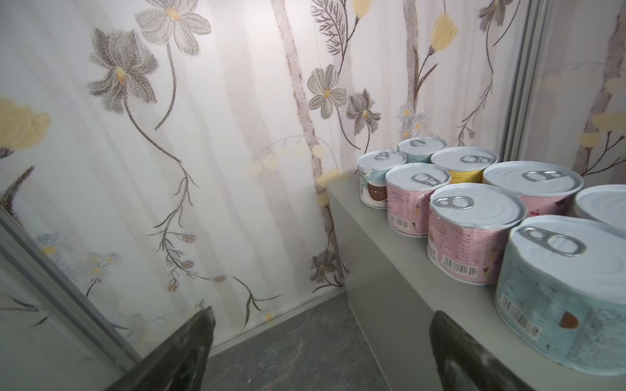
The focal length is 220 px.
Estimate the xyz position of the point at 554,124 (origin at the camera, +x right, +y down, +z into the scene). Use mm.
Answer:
(663, -181, 618)

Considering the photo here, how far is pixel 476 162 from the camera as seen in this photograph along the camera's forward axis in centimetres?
27.3

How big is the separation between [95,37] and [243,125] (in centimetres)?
23.8

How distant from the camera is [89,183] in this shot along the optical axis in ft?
1.272

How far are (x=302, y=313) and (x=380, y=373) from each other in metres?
0.236

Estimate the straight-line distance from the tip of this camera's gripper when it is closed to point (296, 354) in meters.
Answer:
0.531

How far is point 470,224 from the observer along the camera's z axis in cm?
18.1

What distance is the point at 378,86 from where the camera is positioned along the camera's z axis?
0.527 m

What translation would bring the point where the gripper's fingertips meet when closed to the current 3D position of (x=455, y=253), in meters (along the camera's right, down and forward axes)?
(0.124, 0.001, 0.106)

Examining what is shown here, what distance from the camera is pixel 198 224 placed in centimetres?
48.2

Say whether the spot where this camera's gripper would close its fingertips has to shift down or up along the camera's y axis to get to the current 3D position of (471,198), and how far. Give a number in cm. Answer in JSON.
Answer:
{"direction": "up", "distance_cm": 4.6}

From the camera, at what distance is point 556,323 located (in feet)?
0.450

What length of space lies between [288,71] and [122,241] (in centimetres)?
46.3

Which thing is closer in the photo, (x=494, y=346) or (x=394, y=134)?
(x=494, y=346)

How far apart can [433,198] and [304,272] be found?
48.7 cm

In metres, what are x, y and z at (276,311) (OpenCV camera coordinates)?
(-0.127, 0.324, 0.640)

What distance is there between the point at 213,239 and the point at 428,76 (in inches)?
25.74

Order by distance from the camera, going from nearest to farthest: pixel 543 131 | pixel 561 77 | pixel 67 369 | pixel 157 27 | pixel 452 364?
1. pixel 452 364
2. pixel 157 27
3. pixel 67 369
4. pixel 561 77
5. pixel 543 131

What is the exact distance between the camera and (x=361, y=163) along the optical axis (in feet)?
1.103

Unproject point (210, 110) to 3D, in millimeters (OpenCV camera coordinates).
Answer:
(-211, -149, 421)

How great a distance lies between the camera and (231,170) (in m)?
0.472

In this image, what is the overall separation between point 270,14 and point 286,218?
15.77 inches

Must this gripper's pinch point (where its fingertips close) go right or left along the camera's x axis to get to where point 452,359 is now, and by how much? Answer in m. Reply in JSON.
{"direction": "right", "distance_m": 0.047}

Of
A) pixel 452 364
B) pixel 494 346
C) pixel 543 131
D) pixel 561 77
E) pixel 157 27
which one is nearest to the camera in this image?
pixel 452 364

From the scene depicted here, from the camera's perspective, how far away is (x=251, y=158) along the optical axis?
0.478 metres

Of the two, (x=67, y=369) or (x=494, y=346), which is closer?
(x=494, y=346)

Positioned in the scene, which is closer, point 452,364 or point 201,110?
point 452,364
